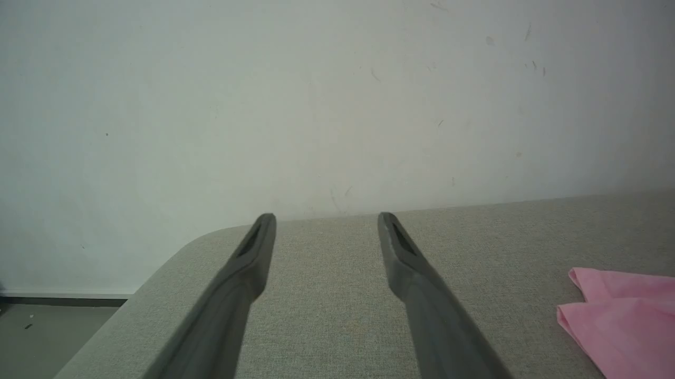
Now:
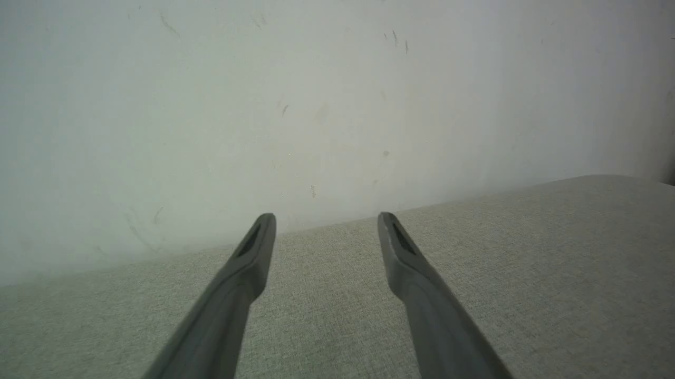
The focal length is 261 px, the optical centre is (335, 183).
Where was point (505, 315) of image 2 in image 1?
[608, 253]
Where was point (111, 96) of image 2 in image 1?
[343, 110]
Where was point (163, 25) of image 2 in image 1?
[378, 67]
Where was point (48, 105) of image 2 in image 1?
[310, 116]
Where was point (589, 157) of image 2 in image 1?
out of view
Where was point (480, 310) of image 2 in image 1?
[591, 249]
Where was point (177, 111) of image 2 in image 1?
[378, 119]
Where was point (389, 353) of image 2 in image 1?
[528, 257]
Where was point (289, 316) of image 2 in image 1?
[464, 238]
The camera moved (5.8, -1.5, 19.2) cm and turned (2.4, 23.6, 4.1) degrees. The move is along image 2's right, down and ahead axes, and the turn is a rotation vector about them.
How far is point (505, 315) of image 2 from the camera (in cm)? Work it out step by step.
Same point in image 1: (608, 253)
Lens distortion: too large to triangulate
Depth ~ 16.7 cm
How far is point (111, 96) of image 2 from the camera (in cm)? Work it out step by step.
Same point in image 1: (343, 110)
Lens distortion: too large to triangulate
Depth ~ 29.6 cm
